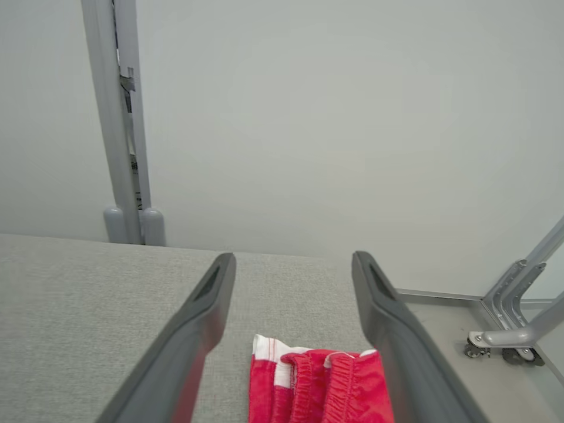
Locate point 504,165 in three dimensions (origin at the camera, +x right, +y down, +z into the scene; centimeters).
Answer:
(47.8, -9.8, 61.1)

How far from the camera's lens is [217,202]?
2.025 feet

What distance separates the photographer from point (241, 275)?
13.15 inches

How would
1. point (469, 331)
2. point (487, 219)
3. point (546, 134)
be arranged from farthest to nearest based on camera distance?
point (469, 331) → point (487, 219) → point (546, 134)

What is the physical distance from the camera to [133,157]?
558 millimetres

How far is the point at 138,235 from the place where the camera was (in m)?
0.633

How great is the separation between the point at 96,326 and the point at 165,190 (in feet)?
1.272

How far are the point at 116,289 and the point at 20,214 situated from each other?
0.469m

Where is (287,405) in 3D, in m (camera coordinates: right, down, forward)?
(0.004, 0.143, 0.202)

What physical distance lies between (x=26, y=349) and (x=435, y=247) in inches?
30.87

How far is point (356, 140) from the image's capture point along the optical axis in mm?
560

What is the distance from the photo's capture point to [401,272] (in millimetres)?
773

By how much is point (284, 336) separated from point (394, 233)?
508mm

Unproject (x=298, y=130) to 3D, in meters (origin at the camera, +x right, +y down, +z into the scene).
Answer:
(0.030, -0.147, 0.544)

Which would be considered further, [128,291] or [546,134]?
[546,134]

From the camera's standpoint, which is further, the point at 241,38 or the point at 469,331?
the point at 469,331

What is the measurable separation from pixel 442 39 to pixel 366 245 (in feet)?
1.425

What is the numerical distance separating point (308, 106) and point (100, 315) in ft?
1.435

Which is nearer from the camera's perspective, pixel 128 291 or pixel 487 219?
pixel 128 291

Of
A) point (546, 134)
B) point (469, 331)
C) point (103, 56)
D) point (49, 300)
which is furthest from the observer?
point (469, 331)

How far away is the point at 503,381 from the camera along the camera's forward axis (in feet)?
2.211

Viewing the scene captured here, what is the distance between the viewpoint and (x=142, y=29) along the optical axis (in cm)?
44.6

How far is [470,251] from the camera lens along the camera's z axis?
0.746 metres
